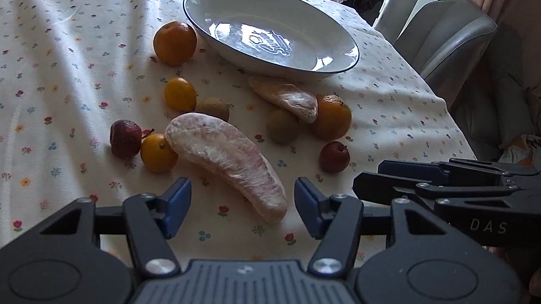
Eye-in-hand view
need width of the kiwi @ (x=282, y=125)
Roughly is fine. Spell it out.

Twenty-six millimetres

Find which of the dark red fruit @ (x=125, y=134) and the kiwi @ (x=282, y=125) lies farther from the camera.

The kiwi

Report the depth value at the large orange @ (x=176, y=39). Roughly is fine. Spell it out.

Two hundred forty-three millimetres

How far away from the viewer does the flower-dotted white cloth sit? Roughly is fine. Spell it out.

Two hundred twelve millimetres

